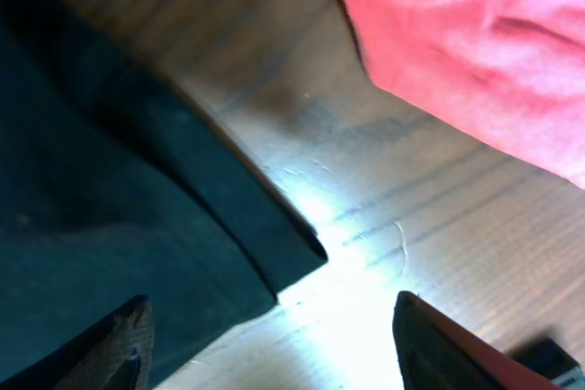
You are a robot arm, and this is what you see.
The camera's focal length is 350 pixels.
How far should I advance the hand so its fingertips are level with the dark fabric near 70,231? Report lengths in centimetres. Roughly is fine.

4 centimetres in the pointing direction.

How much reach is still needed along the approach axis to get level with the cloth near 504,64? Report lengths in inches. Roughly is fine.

The cloth near 504,64: 2 inches.

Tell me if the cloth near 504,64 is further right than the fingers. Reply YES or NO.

YES

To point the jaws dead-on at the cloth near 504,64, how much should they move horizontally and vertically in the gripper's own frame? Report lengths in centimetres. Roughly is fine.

The gripper should go 8 centimetres to the right and 6 centimetres up.

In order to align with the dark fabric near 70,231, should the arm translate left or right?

That's left.

